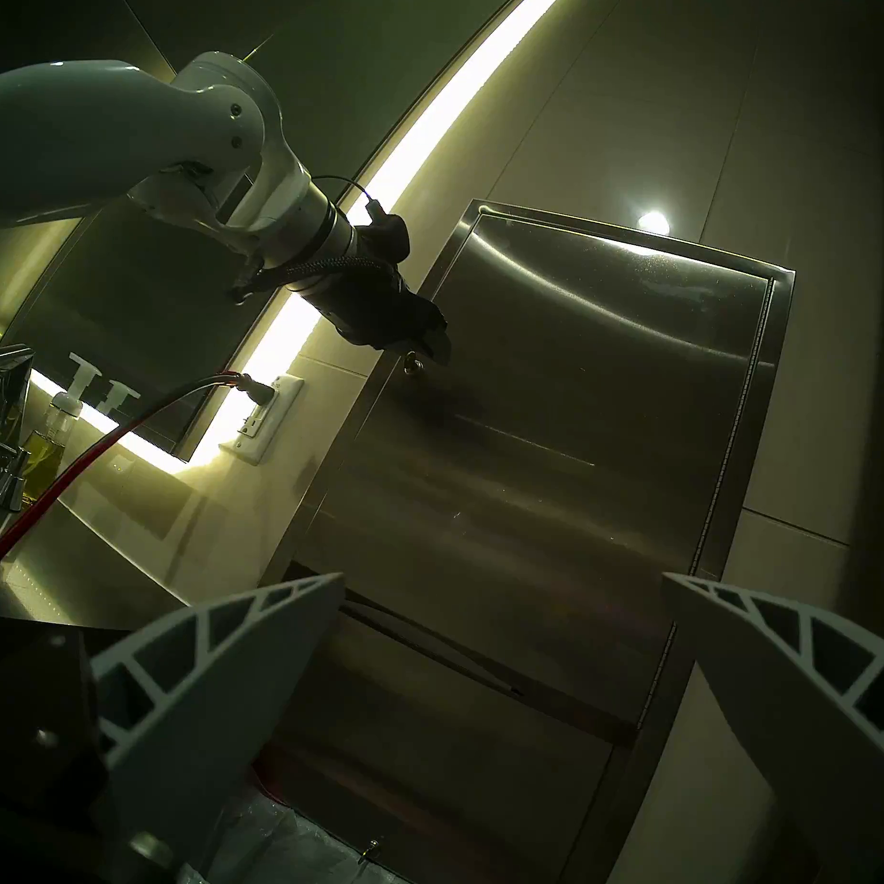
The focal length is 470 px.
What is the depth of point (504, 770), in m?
0.409
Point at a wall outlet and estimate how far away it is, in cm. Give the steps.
Position in the image: (250, 443)
Endpoints: (238, 457), (284, 374)
Size in pixels = sqrt((284 - 238)^2 + (457 - 374)^2) = 95 px
Actual size ≈ 12.0 cm
Distance = focal length * actual size / size in pixels = 470 * 12.0 / 95 = 59.4 cm
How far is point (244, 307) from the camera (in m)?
0.568
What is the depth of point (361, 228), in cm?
39.4
